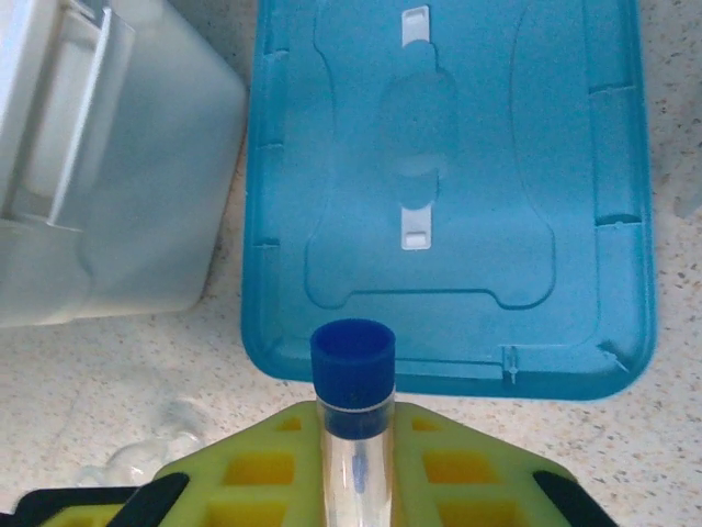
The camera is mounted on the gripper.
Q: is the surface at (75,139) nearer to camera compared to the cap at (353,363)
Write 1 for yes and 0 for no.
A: 0
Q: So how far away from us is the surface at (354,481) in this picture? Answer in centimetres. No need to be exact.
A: ~8cm
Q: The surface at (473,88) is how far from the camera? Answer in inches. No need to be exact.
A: ~10in
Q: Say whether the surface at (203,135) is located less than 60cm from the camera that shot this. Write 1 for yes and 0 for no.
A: 1
